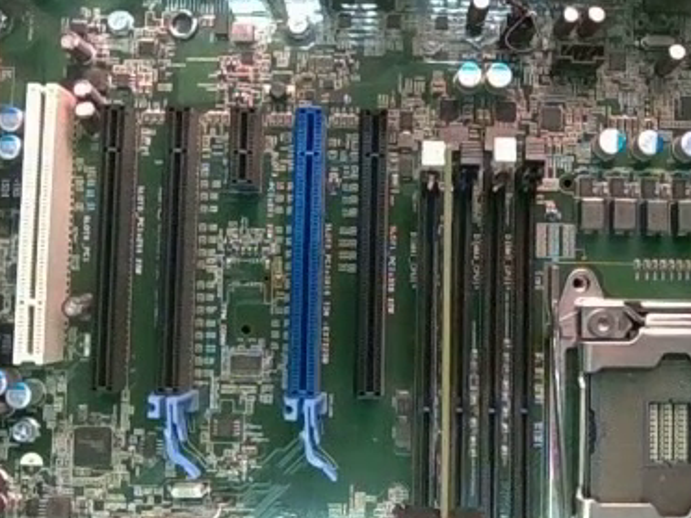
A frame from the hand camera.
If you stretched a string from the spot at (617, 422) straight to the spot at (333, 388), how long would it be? 9.1 centimetres
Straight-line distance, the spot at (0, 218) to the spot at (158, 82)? 6.6 centimetres
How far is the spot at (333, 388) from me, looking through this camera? 23.4 centimetres
